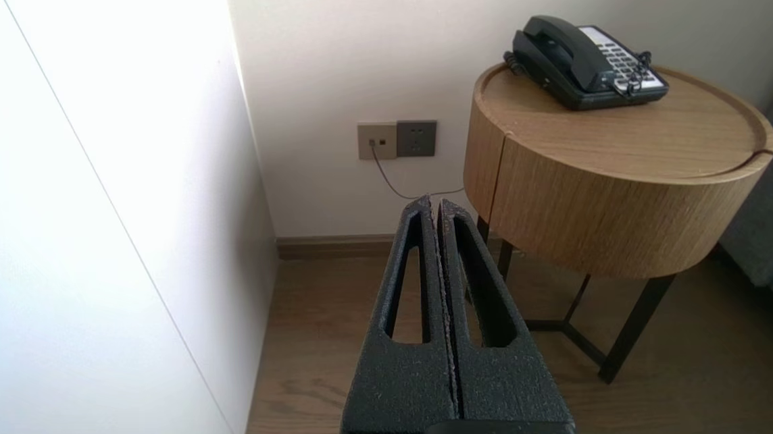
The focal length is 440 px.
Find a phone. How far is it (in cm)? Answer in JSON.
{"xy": [580, 64], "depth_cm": 60.9}
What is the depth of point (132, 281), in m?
0.45
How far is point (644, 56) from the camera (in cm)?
66.0
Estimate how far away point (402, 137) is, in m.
0.98
